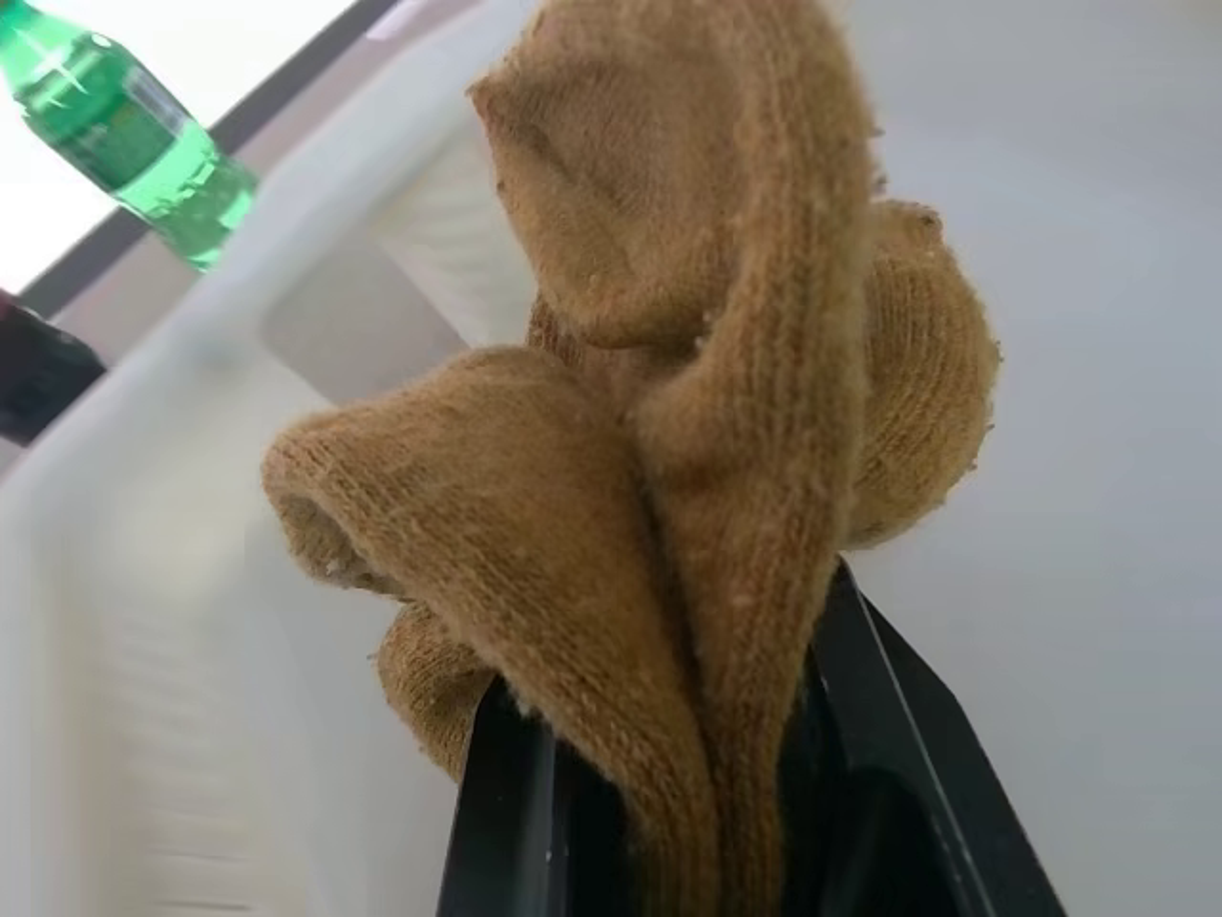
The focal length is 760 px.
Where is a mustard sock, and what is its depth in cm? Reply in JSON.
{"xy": [709, 440], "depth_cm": 5.9}
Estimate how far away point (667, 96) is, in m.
0.063
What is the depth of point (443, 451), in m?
0.061
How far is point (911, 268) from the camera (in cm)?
7.0
